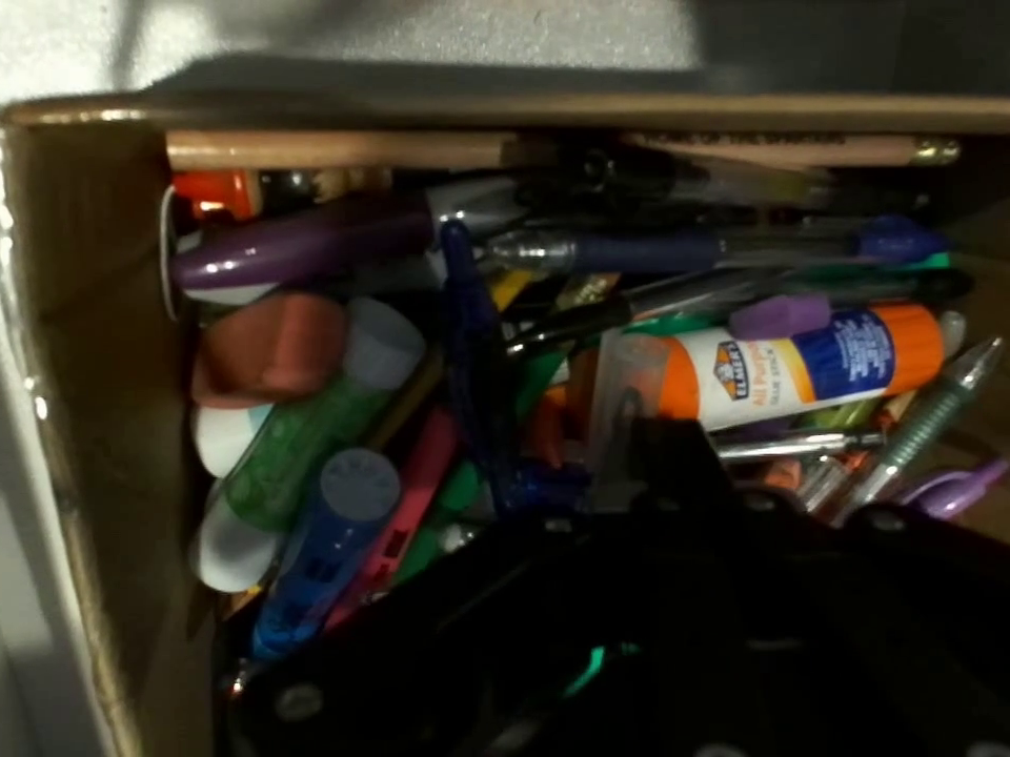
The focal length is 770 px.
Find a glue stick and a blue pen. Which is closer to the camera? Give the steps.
Glue stick: at (736, 382), depth ≈ 19.2 cm
Blue pen: at (352, 500), depth ≈ 15.1 cm
Comparison: 15.1 < 19.2
Closer to the camera: blue pen
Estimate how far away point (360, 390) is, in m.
0.160
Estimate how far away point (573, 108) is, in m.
0.126
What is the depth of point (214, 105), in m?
0.116
